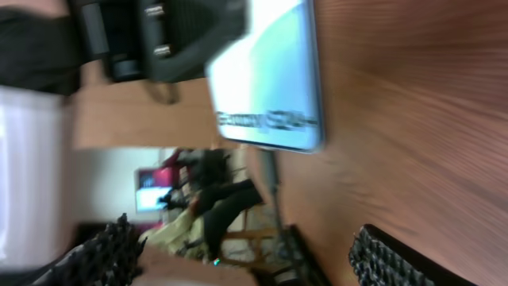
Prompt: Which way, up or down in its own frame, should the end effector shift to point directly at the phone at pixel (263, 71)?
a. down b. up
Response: b

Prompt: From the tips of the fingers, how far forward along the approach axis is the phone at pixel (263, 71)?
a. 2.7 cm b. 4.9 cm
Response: b

